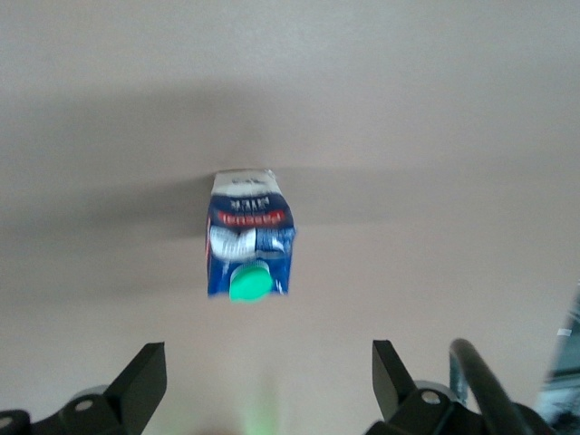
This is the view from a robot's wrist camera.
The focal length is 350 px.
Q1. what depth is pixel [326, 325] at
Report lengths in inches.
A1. 22.0

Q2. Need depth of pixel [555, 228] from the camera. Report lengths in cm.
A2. 54.5

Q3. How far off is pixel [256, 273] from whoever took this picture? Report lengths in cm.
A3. 26.6

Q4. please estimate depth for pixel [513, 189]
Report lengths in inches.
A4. 19.9

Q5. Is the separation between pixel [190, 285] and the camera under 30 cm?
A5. no

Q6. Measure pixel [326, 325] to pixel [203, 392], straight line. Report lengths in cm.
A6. 23.7

